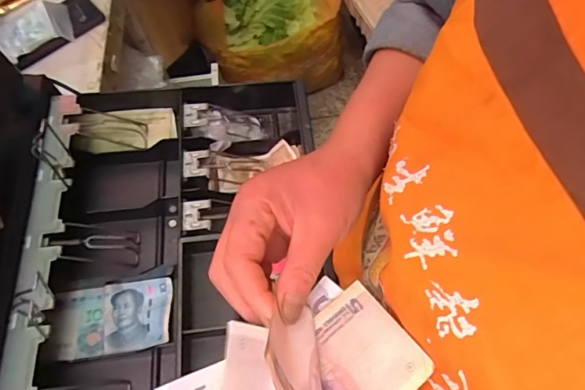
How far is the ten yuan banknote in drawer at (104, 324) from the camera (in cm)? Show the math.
Edge pixels: (52, 328), (170, 311)
Real size ≈ 12.2 cm
Size in pixels = √((170 − 52)² + (328 − 311)²) = 119 px
Focal length ≈ 450 px
Depth = focal length × real size / size in pixels = 450 × 12.2 / 119 = 46.1 cm
